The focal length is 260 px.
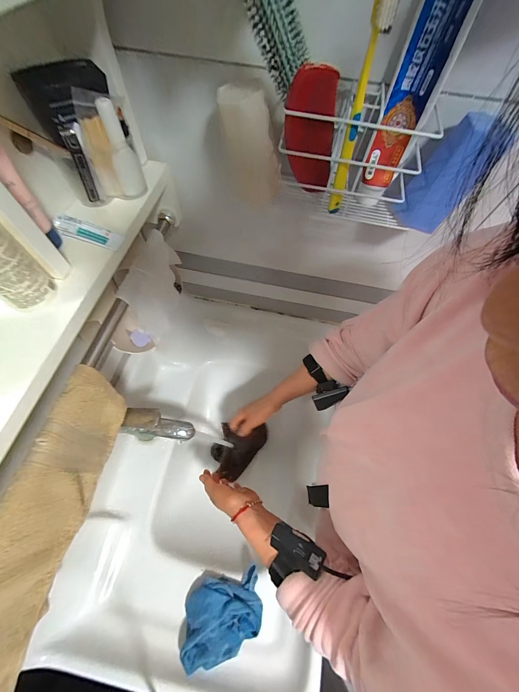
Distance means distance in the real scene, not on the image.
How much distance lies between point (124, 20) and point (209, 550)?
0.800 meters

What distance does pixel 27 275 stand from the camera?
0.234 meters

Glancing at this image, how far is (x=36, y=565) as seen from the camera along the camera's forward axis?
272mm

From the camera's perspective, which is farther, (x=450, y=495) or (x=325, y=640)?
(x=325, y=640)

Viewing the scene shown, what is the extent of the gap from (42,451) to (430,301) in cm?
43.1

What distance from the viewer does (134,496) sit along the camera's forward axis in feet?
1.719

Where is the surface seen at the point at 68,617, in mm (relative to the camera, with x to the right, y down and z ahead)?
(-313, 445, 410)

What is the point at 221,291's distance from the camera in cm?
66.2

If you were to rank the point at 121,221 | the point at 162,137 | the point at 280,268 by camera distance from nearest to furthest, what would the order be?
the point at 121,221, the point at 162,137, the point at 280,268

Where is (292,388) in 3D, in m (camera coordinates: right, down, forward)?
(0.067, 0.085, 0.511)

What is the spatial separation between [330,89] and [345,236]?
24.5 centimetres

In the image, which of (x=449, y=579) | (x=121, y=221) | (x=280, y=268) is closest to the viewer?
(x=449, y=579)

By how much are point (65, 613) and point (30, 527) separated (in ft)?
1.007

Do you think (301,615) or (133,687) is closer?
(301,615)

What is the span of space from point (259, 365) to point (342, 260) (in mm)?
329

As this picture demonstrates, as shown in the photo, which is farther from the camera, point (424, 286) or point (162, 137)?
point (162, 137)

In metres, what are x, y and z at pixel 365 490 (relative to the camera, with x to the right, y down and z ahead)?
(0.120, 0.165, 0.291)

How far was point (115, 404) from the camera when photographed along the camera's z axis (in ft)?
1.238

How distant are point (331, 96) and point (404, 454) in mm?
346

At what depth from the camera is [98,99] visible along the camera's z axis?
0.860ft

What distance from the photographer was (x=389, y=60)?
0.268 metres

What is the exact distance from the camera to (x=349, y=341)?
0.474 metres

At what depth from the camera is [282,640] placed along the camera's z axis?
17.19 inches
